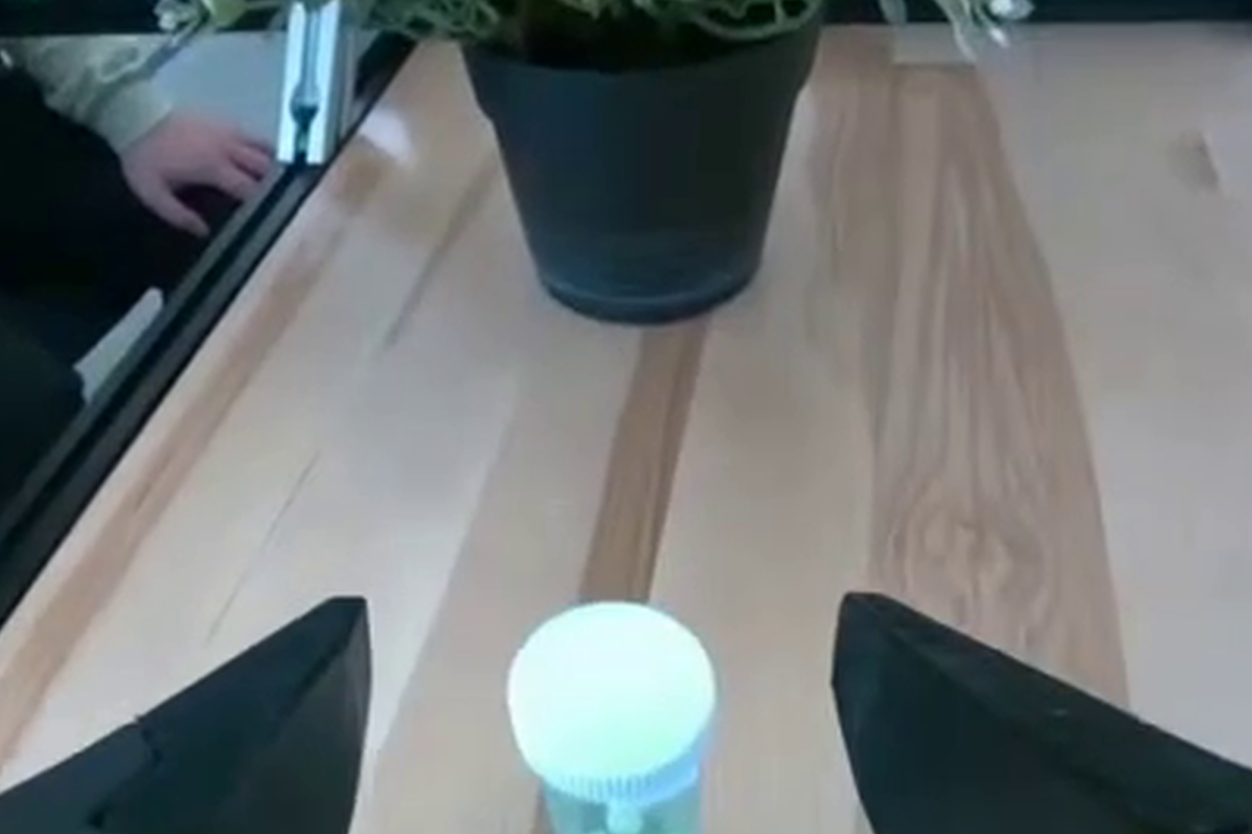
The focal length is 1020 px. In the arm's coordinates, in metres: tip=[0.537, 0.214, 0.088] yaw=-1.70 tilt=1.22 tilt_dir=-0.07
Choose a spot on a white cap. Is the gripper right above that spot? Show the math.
White cap: at (613, 763)
Spot straight below the gripper: (628, 761)
Error right in the image ≈ -0.002 m
Error up in the image ≈ -0.001 m
Image right, in the arm's axes = (cos(yaw), sin(yaw)) = (cos(-1.70), sin(-1.70)) = (-0.129, -0.992)
Image up, in the arm's axes = (-sin(yaw), cos(yaw)) = (0.992, -0.129)
Move = error right · image right + error up · image up = -0.002 · (-0.129, -0.992) + (-0.001) · (0.992, -0.129) = (-0.001, 0.002) m
Target = tip + move = (0.537, 0.214) + (-0.001, 0.002) = (0.536, 0.216) m
Distance to move = √((-0.001)² + 0.002²) = 0.002 m
Lined up (within 0.02 m)? 0.002 < 0.02, so yes
